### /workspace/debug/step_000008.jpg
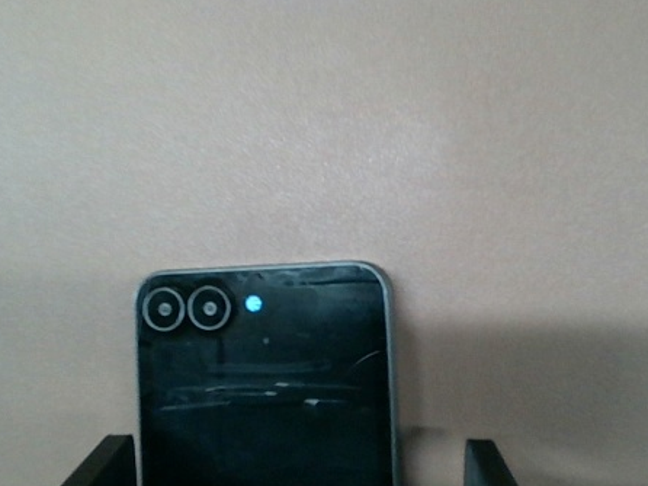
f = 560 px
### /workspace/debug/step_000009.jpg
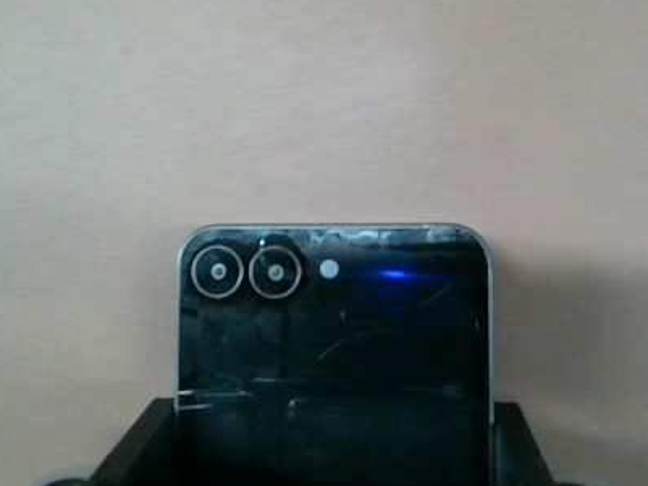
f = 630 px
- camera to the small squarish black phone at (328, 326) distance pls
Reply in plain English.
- 5.8 inches from the camera.
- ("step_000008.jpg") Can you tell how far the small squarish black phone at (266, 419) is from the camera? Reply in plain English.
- 5.9 inches from the camera.
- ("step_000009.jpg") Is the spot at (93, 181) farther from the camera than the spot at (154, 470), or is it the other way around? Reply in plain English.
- The spot at (93, 181) sits farther back.
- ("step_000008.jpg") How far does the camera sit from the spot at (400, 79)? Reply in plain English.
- Looks like 6.5 inches.
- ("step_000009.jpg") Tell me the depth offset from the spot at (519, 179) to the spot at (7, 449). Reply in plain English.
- Depth difference is 1.0 inches.
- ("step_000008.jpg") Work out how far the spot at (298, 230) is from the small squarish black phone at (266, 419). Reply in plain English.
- Around 2.1 inches.
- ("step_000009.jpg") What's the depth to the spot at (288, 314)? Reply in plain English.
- That's 5.8 inches.
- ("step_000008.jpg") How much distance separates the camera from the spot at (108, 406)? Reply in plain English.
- That's 7.0 inches.
